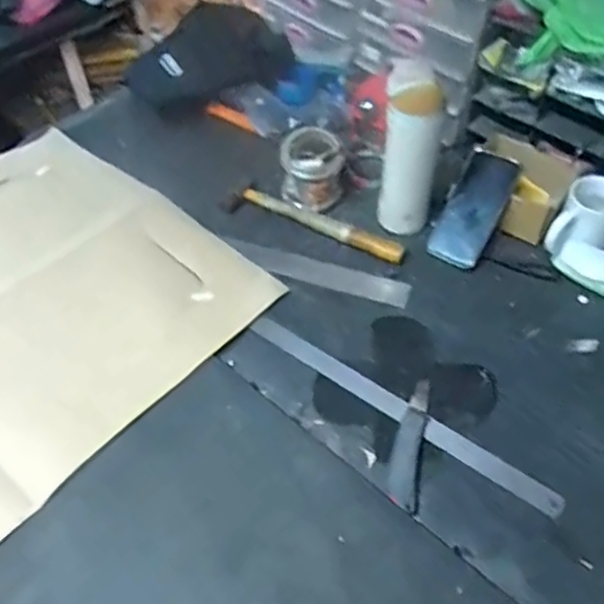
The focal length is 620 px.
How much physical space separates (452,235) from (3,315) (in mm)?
634

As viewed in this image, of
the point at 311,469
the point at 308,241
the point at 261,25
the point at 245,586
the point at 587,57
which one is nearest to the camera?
the point at 245,586

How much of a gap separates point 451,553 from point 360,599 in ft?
0.362

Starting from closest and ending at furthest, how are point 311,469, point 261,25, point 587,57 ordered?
point 311,469, point 587,57, point 261,25

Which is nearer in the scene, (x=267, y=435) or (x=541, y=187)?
(x=267, y=435)

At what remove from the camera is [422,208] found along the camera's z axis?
37.35 inches

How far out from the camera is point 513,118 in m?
0.977

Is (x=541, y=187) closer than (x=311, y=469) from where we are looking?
No

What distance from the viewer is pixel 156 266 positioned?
89.7 centimetres

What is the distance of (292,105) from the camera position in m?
1.125

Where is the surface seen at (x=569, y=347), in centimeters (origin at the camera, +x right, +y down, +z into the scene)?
(36.3, 6.2, 84.5)

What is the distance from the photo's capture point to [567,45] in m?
0.812

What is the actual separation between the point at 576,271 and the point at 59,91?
1.947 metres

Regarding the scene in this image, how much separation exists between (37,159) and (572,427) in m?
0.937

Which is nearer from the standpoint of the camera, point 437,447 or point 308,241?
point 437,447

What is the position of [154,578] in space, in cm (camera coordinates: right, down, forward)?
(-15.2, 28.5, 64.3)

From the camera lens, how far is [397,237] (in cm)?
96.9

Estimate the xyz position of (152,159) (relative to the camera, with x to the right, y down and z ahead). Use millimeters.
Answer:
(-268, -256, 1117)

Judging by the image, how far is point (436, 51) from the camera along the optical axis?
1.022 m

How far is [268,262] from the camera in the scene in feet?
3.050

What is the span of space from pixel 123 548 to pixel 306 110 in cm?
79.0

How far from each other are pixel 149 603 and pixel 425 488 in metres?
0.323

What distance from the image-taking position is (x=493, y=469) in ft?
2.383
